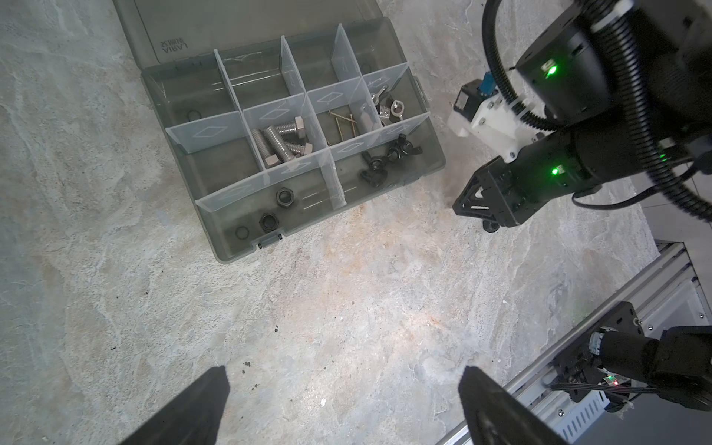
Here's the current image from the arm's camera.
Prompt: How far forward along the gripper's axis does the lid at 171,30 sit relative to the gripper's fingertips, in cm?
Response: Looks like 30.1 centimeters.

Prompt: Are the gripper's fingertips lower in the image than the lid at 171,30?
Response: Yes.

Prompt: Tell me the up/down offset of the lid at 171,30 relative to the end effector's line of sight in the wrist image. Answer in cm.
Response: Approximately 16.0 centimeters up.

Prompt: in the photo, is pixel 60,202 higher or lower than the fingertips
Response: Pixel 60,202 is higher in the photo.

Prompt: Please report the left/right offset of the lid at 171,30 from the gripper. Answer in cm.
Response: My estimate is 19.5 centimeters to the left.

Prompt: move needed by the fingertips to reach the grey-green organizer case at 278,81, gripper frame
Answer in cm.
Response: Looks like 8.2 centimeters to the left, 11.3 centimeters up and 31.7 centimeters forward.

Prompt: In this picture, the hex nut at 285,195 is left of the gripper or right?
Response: For the hex nut at 285,195, it's left.

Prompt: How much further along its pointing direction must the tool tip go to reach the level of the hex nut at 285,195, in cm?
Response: 24.4 centimeters.

